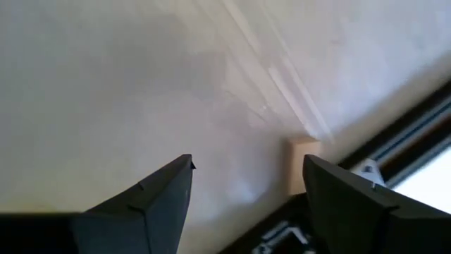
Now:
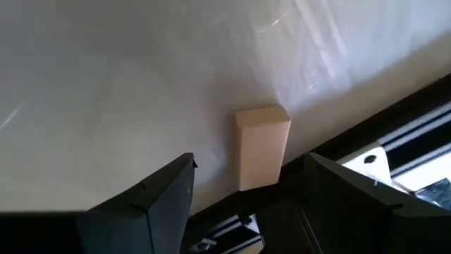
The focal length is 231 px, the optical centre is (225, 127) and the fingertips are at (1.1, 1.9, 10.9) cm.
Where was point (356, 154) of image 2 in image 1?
[359, 164]
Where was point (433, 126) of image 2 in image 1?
[402, 145]
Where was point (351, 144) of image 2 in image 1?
[355, 159]
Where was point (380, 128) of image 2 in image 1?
[372, 147]
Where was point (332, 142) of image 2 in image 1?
[346, 157]
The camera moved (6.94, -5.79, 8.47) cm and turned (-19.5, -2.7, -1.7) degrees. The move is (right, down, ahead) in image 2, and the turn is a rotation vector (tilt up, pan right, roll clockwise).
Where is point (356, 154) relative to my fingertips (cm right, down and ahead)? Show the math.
Match in image 1: (359, 164)
Lens distortion: small
With the camera's turn undone = (359, 164) rotated by (19.5, 2.7, 1.7) degrees = (374, 89)
Disparity in y = 89 - 154 = -65 px
Pixels from centre = 89 - 127 = -38 px
Depth = (focal length * move down - pixels from centre * move ahead) / disparity = (231 * (-5.79) - (-38) * 8.47) / (-65) = (-1337.49 - (-321.86)) / (-65) = -1015.63 / (-65) = 15.6 cm
Right of the camera = (x - centre x) * depth / focal length = (356 - 225) * 15.6 / 231 = 8.8 cm
Down from the camera = (y - centre y) * depth / focal length = (154 - 127) * 15.6 / 231 = 1.8 cm
From the fingertips = (right, down, depth) - fingertips = (8.8, 1.8, 15.6) - (1.1, 1.9, 10.9) = (7.7, -0.1, 4.7) cm
Would the fingertips close on that exact spot? no
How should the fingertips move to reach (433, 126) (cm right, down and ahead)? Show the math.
Match in image 1: (402, 145)
Lens distortion: small
With the camera's turn undone = (402, 145) rotated by (19.5, 2.7, 1.7) degrees = (426, 70)
Disparity in y = 70 - 126 = -56 px
Pixels from centre = 70 - 127 = -57 px
Depth = (focal length * move down - pixels from centre * move ahead) / disparity = (231 * (-5.79) - (-57) * 8.47) / (-56) = (-1337.49 - (-482.79)) / (-56) = -854.7 / (-56) = 15.3 cm
Right of the camera: about 14.0 cm
Down from the camera: about -0.1 cm
From the fingertips = (right, down, depth) - fingertips = (14.0, -0.1, 15.3) - (1.1, 1.9, 10.9) = (12.9, -2.0, 4.4) cm
Would the fingertips close on that exact spot? no
